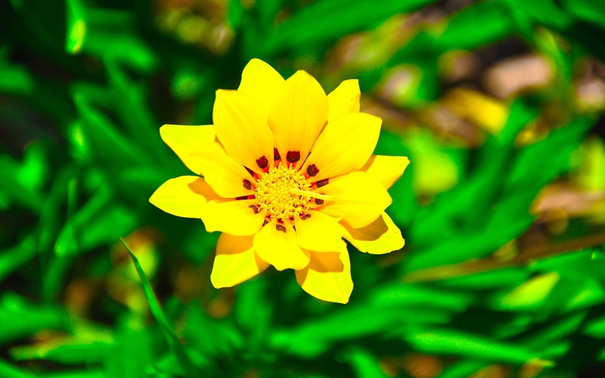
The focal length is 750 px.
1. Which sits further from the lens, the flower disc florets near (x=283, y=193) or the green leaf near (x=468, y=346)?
green leaf
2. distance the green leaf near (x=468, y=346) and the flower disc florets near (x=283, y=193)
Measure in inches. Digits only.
3.7
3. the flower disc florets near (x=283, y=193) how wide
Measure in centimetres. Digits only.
1.6
